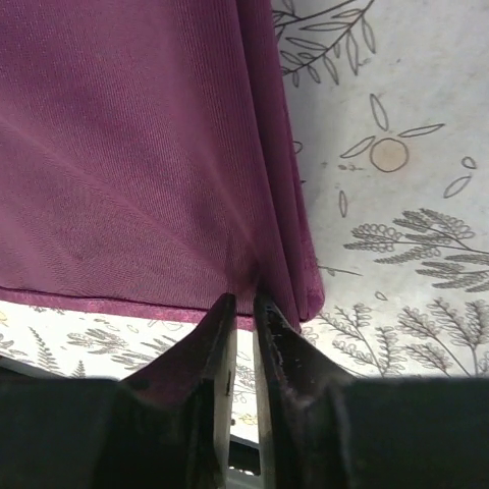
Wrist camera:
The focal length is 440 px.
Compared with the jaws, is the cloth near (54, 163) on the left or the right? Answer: Left.
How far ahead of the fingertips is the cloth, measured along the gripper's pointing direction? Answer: 2.7 centimeters.
